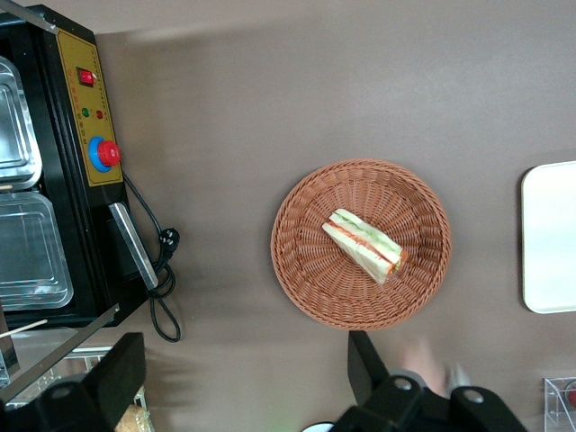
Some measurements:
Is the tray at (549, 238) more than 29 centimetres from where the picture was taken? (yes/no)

yes

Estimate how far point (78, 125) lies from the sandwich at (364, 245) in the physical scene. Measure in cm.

around 46.5 centimetres

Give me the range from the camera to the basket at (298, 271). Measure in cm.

around 62.7 centimetres

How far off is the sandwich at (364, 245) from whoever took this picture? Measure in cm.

around 54.0 centimetres

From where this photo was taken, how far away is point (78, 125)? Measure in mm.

around 514 millimetres

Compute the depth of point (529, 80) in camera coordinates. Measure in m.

around 0.554 metres

